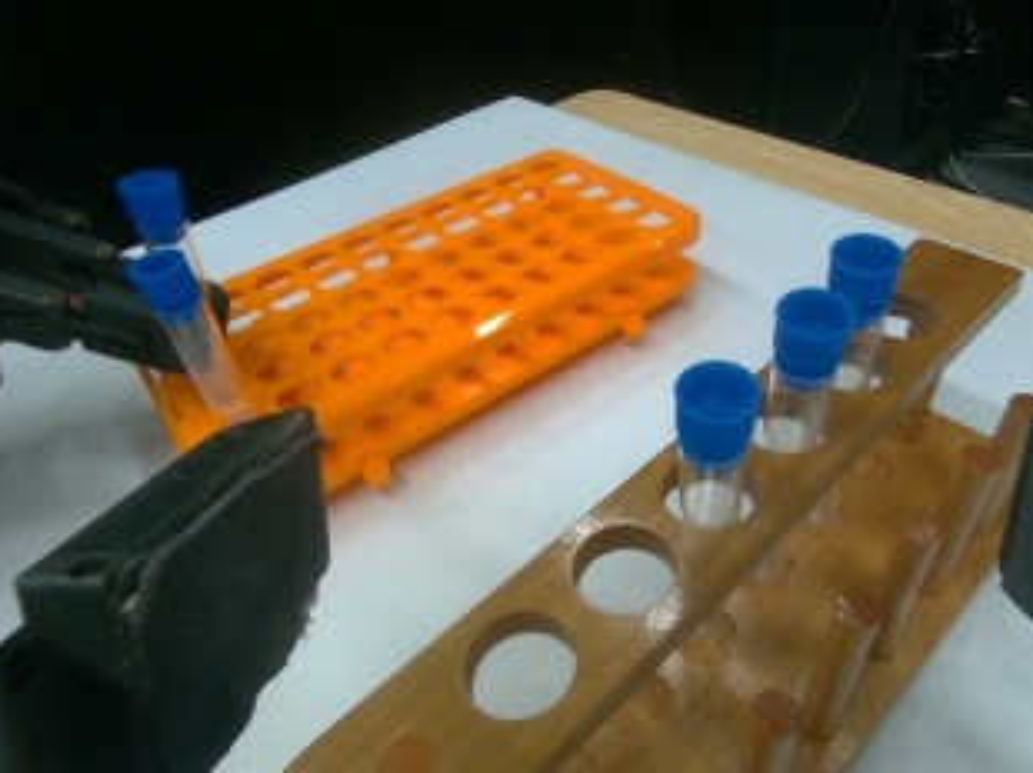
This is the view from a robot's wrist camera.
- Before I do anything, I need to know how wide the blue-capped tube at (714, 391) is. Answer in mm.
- About 13 mm across.
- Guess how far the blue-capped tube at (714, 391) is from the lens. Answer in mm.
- The blue-capped tube at (714, 391) sits about 142 mm away.
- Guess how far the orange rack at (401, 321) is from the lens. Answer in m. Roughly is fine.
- Roughly 0.30 m.
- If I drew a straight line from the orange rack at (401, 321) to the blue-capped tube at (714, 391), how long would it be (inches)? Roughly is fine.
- I get 8 in.
